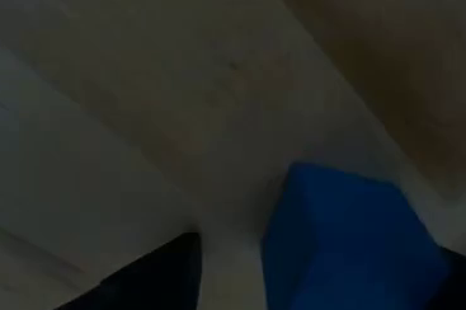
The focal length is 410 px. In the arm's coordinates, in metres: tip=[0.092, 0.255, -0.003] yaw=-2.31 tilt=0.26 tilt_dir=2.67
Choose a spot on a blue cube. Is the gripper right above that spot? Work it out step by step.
Blue cube: at (353, 259)
Where the gripper would land: (307, 250)
Gap right in the picture: about 0.005 m
Gap up in the picture: about 0.017 m, ignoring height (the point only appears below the landing spot because of the viewpoint)
Picture right, in the arm's axes = (cos(yaw), sin(yaw)) = (cos(-2.31), sin(-2.31)) = (-0.674, -0.739)
Picture up, in the arm's axes = (-sin(yaw), cos(yaw)) = (0.739, -0.674)
Move = gap right * picture right + gap up * picture up = 0.005 * (-0.674, -0.739) + 0.017 * (0.739, -0.674) = (0.009, -0.015) m
New position = tip + move = (0.092, 0.255) + (0.009, -0.015) = (0.101, 0.240) m
Length of the move = sqrt(0.009^2 + (-0.015)^2) = 0.017 m
Lined up (within 0.02 m)? 0.017 < 0.02, so yes
